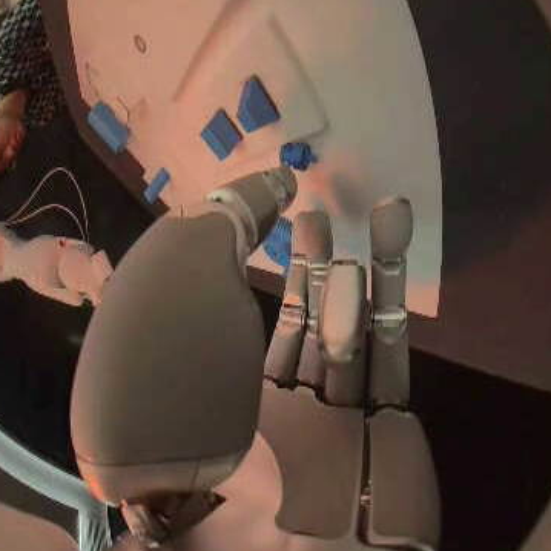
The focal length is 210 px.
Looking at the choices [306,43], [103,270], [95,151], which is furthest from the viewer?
[95,151]

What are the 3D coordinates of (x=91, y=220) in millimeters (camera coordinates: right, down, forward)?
(-658, -157, 560)

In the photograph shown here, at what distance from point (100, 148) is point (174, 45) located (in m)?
0.604

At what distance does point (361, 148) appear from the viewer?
0.099 m

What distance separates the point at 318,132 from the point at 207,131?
67mm

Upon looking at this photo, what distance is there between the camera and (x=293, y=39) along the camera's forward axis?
70 mm

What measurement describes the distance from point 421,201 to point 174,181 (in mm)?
285

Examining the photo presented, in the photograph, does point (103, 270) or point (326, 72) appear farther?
point (103, 270)

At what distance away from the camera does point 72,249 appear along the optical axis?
292 millimetres

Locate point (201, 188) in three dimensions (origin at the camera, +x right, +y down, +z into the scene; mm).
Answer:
(-86, -83, 230)

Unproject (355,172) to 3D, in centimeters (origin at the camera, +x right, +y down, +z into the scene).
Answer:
(4.7, -4.7, 11.3)

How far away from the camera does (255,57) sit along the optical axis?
79 mm

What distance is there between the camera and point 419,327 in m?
0.200

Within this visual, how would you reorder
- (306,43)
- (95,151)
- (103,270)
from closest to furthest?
(306,43)
(103,270)
(95,151)

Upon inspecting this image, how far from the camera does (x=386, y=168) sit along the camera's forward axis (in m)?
0.099

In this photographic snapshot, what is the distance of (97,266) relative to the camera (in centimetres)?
31.6

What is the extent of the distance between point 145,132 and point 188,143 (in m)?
0.092

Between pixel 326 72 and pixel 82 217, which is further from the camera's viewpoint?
pixel 82 217

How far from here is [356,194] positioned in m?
0.124

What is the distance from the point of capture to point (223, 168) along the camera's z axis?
0.573 feet

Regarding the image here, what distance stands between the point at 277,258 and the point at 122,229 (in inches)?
27.64

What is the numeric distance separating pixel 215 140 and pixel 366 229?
113mm
